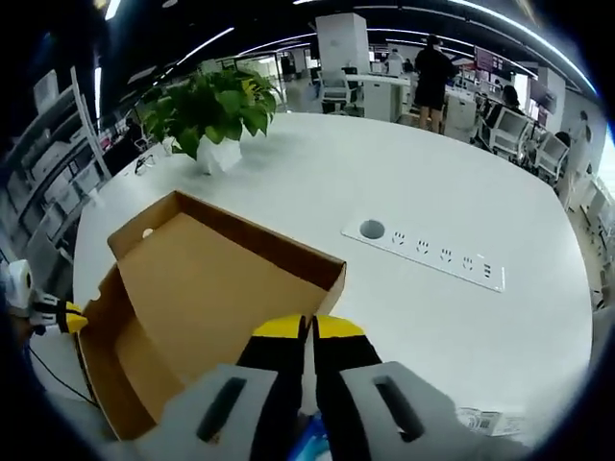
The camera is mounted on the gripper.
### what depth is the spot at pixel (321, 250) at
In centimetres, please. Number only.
29.9

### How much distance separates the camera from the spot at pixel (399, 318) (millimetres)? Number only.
210

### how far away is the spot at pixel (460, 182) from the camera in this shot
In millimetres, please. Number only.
376

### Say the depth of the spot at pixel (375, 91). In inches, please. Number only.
87.0

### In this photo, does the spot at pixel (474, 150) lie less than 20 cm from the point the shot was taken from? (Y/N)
N

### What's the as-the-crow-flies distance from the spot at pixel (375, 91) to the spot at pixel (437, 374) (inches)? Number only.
117.6

